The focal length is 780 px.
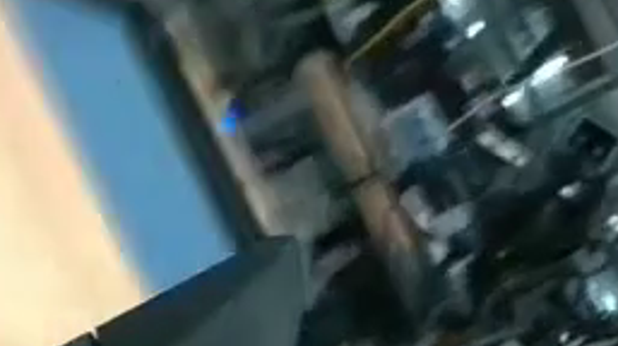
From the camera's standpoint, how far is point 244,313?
8.9 centimetres

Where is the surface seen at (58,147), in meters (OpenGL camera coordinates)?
(-0.126, 0.014, -0.440)

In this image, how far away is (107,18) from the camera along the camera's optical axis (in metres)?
0.78

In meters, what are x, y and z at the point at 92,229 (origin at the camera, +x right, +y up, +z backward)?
(-0.107, -0.028, -0.432)

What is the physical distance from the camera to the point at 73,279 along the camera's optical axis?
388mm

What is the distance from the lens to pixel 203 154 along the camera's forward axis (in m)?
0.82

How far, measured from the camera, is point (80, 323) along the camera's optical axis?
375mm

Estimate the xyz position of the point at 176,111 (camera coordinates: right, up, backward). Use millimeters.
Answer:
(-126, 62, -823)

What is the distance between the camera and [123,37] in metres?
0.79

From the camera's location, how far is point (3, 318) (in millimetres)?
323

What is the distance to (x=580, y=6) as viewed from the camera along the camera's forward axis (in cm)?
213.2

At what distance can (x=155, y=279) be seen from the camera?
22.93 inches
